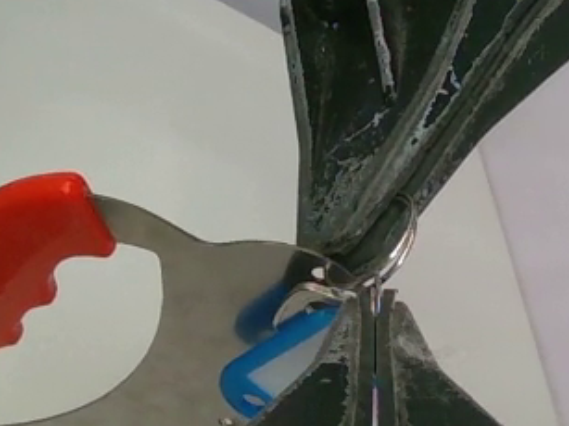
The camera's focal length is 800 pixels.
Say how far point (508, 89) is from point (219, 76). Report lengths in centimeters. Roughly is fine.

About 58 cm.

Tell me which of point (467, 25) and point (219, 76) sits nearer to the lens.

Point (467, 25) is closer.

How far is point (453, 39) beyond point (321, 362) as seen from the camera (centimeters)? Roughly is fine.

The gap is 5 cm.

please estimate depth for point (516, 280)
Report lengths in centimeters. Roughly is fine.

Close to 92 cm.

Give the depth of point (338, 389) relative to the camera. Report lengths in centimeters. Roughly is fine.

I'd estimate 10 cm.

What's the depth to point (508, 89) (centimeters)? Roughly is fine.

It's 17 cm away.

